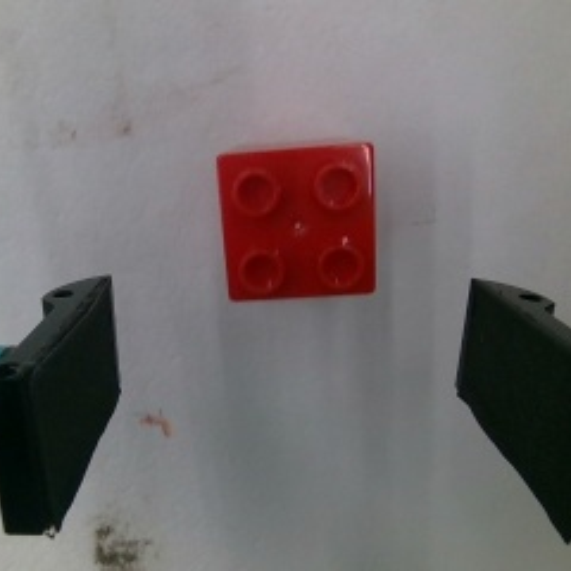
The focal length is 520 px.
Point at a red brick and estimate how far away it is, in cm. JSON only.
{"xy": [296, 222], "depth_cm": 10.9}
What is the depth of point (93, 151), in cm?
14.5
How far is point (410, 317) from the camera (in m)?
0.15
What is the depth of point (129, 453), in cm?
17.1
